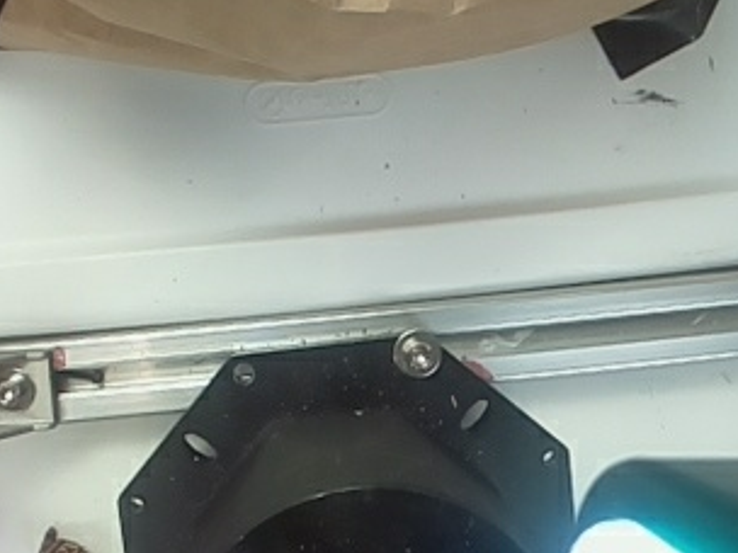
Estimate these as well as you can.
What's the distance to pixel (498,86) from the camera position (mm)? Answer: 281 mm.
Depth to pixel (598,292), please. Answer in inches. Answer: 11.2 in.
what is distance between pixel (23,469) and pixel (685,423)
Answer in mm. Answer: 229 mm.
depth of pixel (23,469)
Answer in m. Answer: 0.265 m.
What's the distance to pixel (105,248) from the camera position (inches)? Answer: 10.4 in.
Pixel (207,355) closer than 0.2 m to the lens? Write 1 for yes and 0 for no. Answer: 0
